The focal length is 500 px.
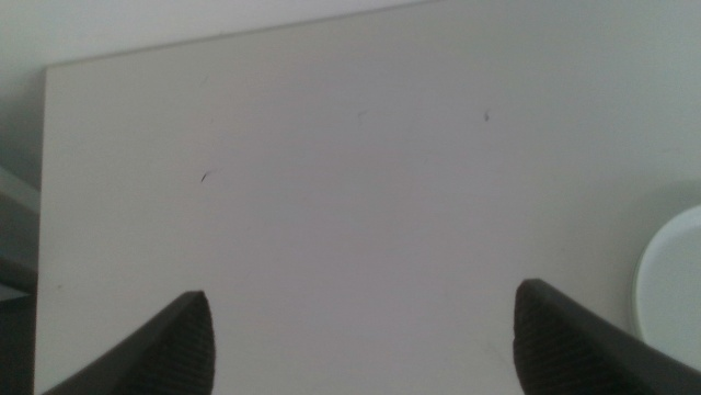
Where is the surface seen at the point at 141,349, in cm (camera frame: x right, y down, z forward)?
(-3.7, 2.7, 8.9)

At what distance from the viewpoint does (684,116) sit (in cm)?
46.8

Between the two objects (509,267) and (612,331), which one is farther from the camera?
(509,267)

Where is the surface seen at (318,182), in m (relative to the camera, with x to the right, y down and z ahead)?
(-0.029, -0.014, 0.453)

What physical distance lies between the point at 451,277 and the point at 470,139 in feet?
0.447

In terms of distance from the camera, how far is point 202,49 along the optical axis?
1.719 ft

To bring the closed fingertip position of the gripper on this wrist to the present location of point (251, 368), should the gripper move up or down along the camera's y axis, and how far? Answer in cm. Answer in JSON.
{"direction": "down", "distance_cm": 9.9}

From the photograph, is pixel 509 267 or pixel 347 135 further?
pixel 347 135

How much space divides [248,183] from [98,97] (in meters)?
0.191

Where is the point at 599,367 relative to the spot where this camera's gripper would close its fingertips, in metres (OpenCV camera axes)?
(0.037, -0.003, -0.037)

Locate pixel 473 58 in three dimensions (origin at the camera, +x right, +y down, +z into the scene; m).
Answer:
(0.126, -0.142, 0.508)

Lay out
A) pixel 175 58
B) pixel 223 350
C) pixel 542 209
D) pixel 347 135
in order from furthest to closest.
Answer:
pixel 175 58
pixel 347 135
pixel 542 209
pixel 223 350

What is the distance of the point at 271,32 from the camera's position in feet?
1.736

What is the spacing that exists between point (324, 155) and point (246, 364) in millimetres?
195

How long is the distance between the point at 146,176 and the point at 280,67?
171mm

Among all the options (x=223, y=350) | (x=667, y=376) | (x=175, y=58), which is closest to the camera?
(x=667, y=376)

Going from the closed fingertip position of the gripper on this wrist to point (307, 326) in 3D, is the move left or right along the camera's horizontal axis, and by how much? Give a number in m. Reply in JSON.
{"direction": "left", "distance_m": 0.038}

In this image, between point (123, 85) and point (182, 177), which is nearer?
point (182, 177)

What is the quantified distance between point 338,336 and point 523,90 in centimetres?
29.6

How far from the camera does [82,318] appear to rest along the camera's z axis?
1.330ft

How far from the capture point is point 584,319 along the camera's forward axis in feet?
0.309

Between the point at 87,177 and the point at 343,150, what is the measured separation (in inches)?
9.43

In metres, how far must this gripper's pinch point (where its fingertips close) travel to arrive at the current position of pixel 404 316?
0.286

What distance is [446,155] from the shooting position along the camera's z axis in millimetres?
461

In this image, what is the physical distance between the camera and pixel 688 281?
393 millimetres

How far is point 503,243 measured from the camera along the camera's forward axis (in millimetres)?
420

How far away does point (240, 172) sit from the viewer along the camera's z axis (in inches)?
18.09
